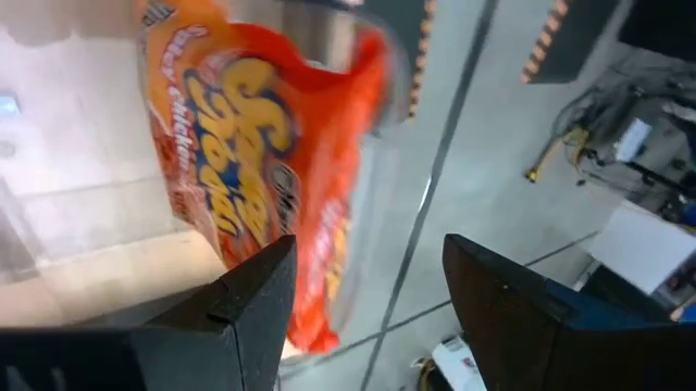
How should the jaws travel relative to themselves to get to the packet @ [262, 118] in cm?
left: 3.6 cm, up: 4.0 cm and forward: 1.4 cm
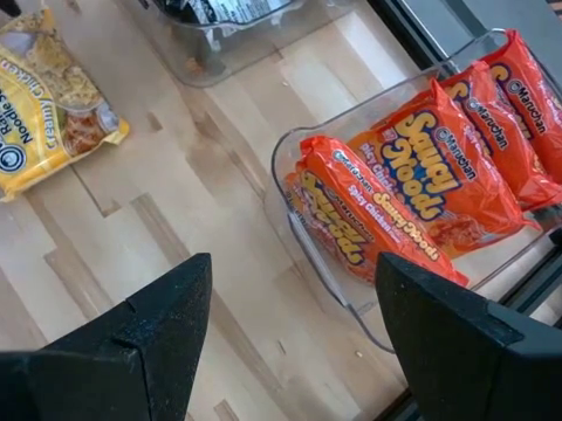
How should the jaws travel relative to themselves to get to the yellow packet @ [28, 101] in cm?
left: 20.1 cm, up: 3.0 cm and forward: 21.9 cm
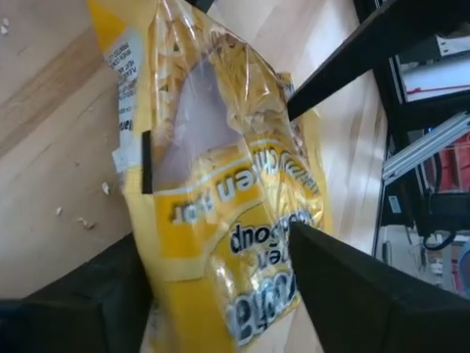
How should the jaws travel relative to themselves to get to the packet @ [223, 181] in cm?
left: 0.2 cm, up: 2.3 cm and back: 0.9 cm
